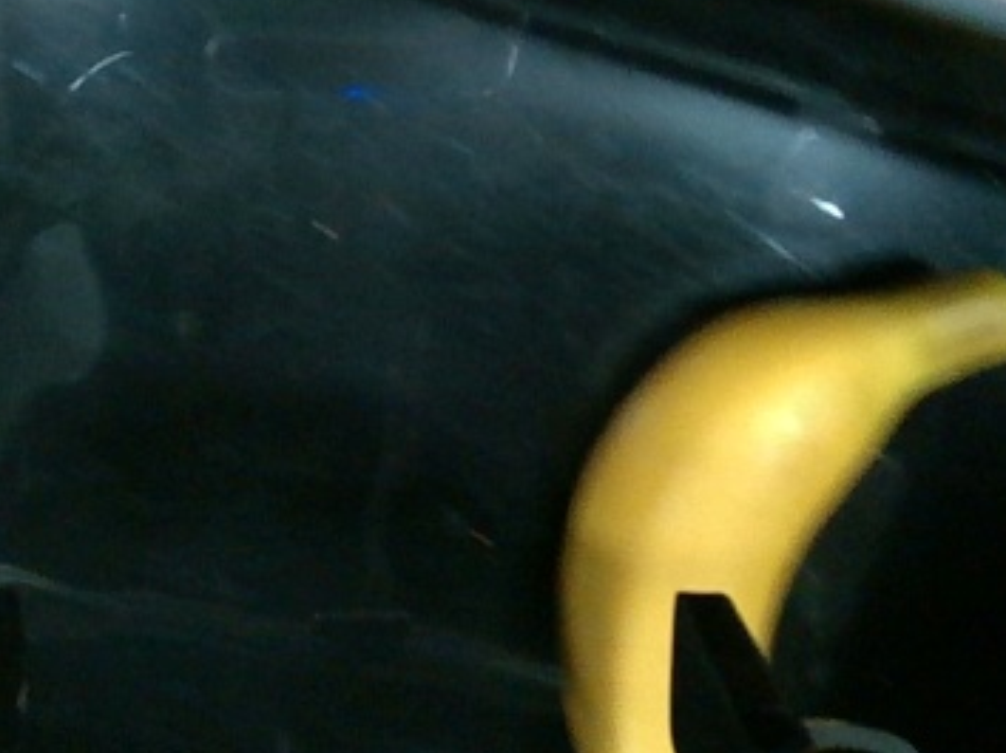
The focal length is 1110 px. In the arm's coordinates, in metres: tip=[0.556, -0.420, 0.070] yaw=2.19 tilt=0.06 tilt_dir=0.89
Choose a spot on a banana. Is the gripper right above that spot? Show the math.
Banana: pixel (720, 470)
Where the gripper would land: (361, 480)
Gap right in the image ≈ 0.067 m
Gap up in the image ≈ 0.013 m
Image right, in the arm's axes = (cos(yaw), sin(yaw)) = (cos(2.19), sin(2.19)) = (-0.580, 0.814)
Image up, in the arm's axes = (-sin(yaw), cos(yaw)) = (-0.814, -0.580)
Move = gap right · image right + gap up · image up = 0.067 · (-0.580, 0.814) + 0.013 · (-0.814, -0.580) = (-0.049, 0.047) m
Target = tip + move = (0.556, -0.420) + (-0.049, 0.047) = (0.507, -0.373) m
Length of the move = √((-0.049)² + 0.047²) = 0.068 m
Lined up (within 0.02 m)? 0.068 ≥ 0.02, so no
